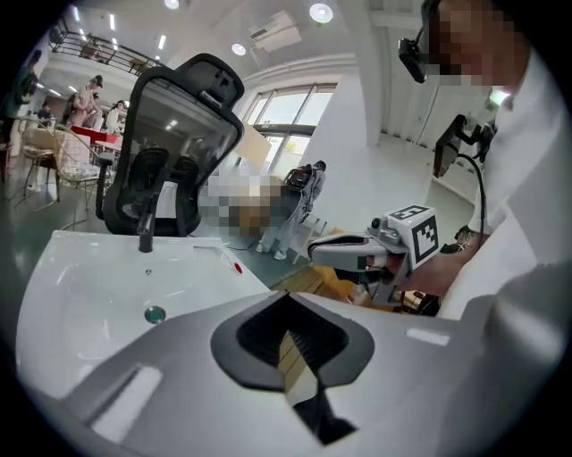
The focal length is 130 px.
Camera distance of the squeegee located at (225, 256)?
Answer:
48.7 cm.
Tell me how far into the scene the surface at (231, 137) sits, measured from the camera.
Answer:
56.3 cm.
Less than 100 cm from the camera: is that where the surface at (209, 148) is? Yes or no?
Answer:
Yes.
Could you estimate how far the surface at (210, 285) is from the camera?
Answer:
33.7 cm.
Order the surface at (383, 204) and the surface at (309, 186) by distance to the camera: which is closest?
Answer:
The surface at (309, 186).
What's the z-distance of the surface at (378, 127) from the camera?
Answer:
154.8 cm.
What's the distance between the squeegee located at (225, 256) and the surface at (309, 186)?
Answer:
125.5 cm.
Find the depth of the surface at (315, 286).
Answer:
174.1 cm.
